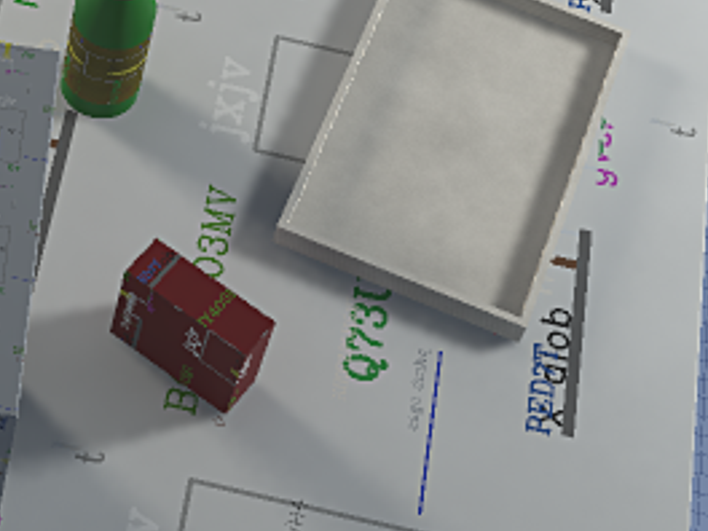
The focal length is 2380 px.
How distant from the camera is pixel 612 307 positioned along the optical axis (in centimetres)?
149.0

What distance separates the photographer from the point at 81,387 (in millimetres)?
1380

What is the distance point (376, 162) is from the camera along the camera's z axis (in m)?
1.508

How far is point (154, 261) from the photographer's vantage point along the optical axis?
1354 millimetres

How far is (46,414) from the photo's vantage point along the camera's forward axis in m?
1.366

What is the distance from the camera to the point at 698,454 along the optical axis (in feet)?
7.609

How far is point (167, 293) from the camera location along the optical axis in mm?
1345

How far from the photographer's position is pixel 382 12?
1.575m

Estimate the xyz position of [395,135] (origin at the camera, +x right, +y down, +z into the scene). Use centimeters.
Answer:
(2.6, -8.3, 152.3)
